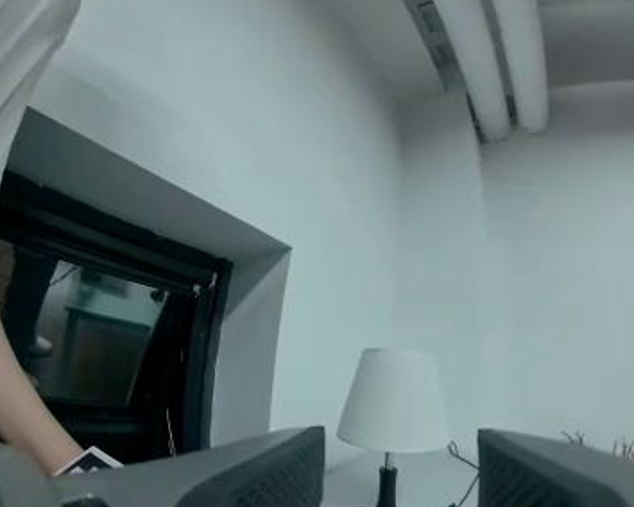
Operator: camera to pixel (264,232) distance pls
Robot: 665 millimeters
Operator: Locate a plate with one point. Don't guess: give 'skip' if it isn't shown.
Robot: skip
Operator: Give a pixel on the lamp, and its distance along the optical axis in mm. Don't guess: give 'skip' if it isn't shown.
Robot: (387,421), 356 millimeters
